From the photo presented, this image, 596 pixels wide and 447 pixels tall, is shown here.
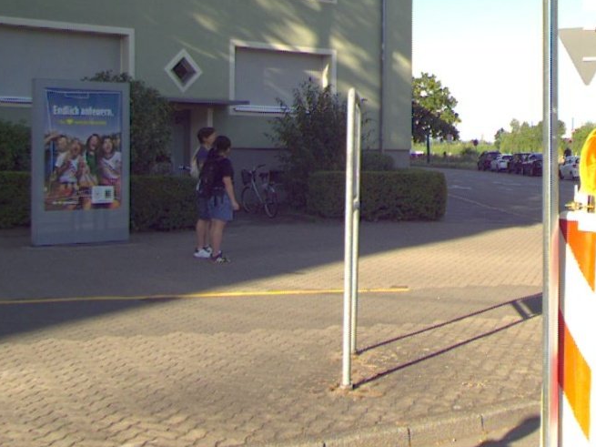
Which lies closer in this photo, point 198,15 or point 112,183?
point 112,183

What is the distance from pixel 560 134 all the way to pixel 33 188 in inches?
443

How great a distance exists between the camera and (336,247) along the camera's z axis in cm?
1375

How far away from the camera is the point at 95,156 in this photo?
13761mm

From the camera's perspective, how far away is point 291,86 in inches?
896

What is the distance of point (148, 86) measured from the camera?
1727 centimetres

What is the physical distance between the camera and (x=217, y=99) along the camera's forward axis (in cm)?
1987

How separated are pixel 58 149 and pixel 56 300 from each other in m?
4.95

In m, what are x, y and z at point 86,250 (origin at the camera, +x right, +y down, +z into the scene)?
(-2.85, 0.34, 12.85)

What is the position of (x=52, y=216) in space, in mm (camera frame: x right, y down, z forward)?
(-3491, -118, 13490)

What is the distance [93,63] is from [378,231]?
7413 millimetres

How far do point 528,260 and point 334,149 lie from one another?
831cm

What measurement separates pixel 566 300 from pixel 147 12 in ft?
45.0

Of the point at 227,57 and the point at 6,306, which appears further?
the point at 227,57

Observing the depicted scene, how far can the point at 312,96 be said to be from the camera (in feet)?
66.9

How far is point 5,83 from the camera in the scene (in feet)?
61.6

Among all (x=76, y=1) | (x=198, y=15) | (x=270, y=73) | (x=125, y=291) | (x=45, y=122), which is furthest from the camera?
(x=270, y=73)

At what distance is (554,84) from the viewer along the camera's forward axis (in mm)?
3217

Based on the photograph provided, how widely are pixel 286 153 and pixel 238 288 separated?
12.9m

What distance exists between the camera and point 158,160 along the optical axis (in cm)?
1769

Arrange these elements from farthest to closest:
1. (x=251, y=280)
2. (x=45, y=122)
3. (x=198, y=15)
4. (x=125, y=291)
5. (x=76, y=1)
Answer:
(x=198, y=15) > (x=76, y=1) > (x=45, y=122) > (x=251, y=280) > (x=125, y=291)

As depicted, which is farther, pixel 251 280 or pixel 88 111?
pixel 88 111

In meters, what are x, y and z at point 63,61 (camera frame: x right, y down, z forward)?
(-4.88, -3.29, 19.42)
